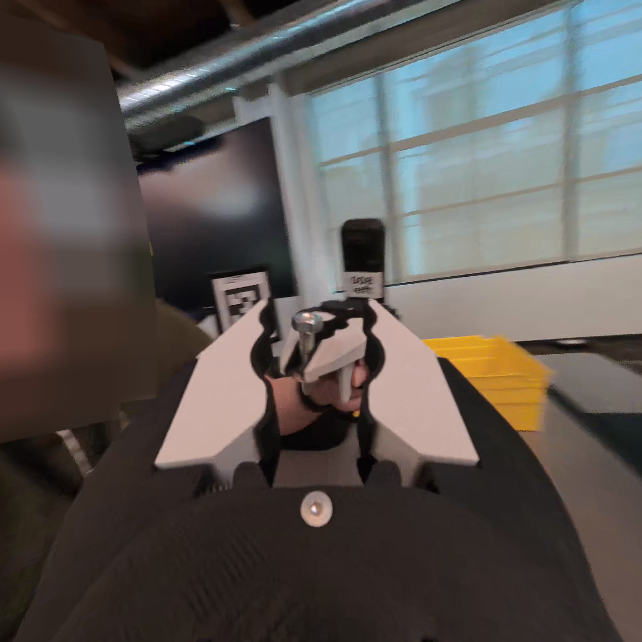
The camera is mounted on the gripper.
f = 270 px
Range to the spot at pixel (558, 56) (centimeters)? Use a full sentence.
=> The spot at pixel (558, 56) appears at a camera distance of 222.8 centimeters.
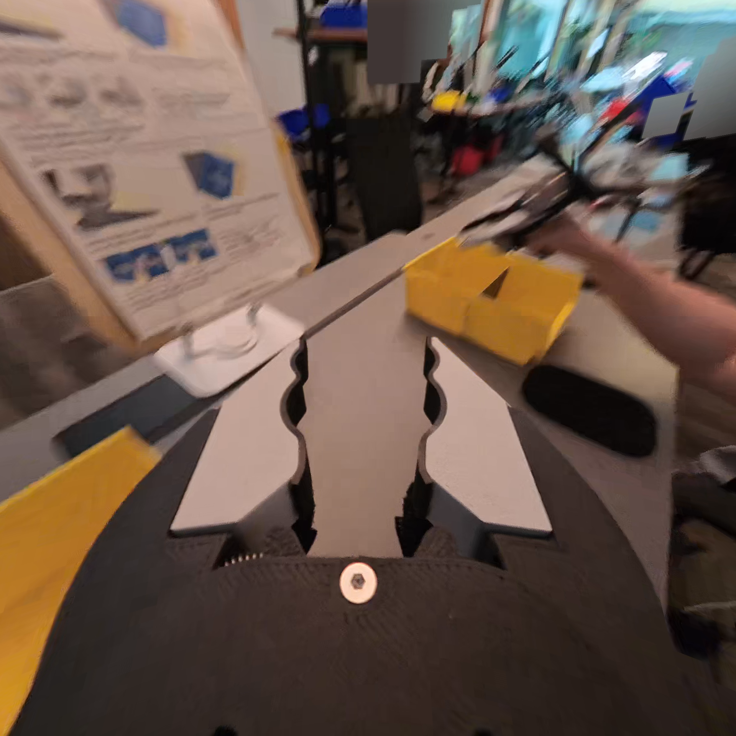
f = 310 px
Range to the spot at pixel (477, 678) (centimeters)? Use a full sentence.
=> The spot at pixel (477, 678) appears at a camera distance of 4.1 centimeters.
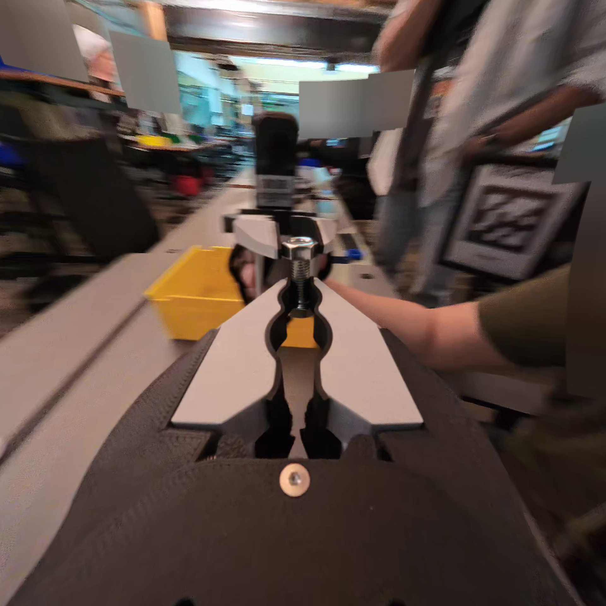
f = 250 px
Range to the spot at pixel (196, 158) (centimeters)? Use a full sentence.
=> The spot at pixel (196, 158) appears at a camera distance of 432.9 centimeters.
